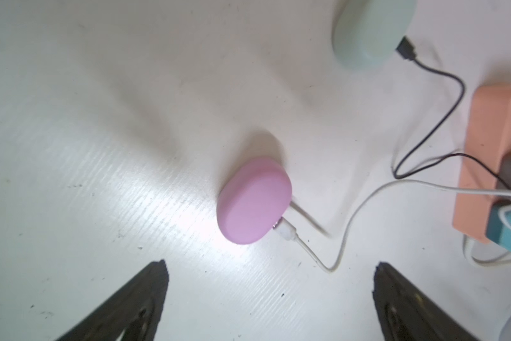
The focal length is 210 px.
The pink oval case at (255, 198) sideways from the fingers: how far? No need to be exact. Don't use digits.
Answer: Left one centimetre.
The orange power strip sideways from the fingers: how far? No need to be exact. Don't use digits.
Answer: Right twenty-two centimetres.
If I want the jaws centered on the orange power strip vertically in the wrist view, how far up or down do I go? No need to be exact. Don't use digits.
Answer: Up four centimetres.
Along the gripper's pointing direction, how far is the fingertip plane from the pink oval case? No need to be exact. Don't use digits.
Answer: Six centimetres.
